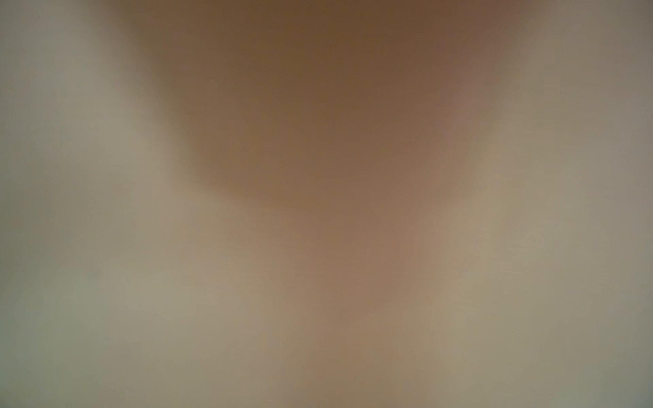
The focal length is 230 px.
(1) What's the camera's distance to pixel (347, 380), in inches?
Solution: The depth is 2.0 inches.
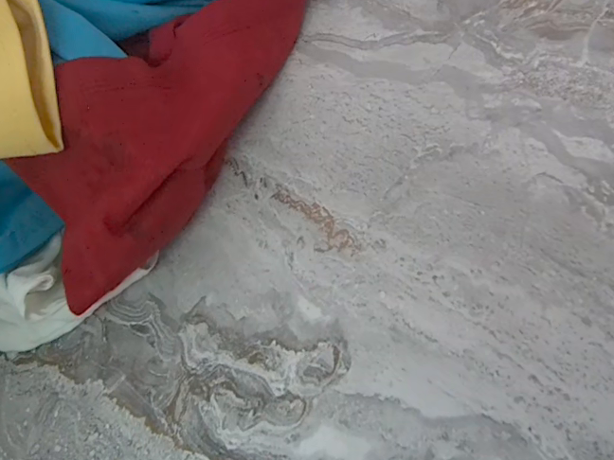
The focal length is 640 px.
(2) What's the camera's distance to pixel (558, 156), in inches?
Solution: The depth is 12.5 inches.
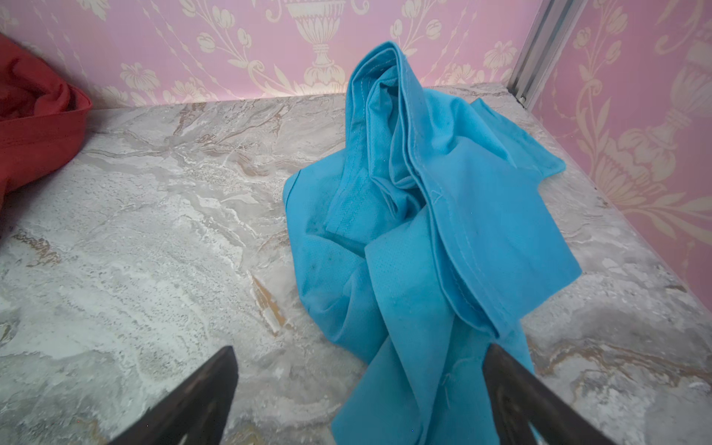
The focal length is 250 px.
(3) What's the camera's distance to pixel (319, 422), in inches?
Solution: The depth is 5.8 inches.
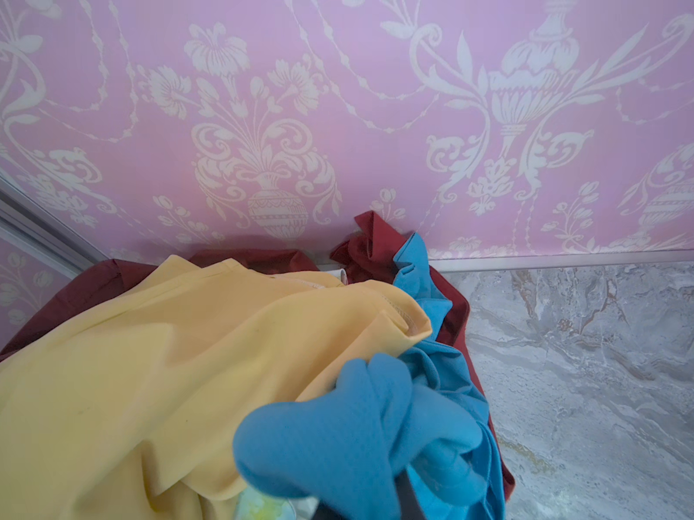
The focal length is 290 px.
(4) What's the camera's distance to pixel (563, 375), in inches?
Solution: The depth is 14.6 inches.
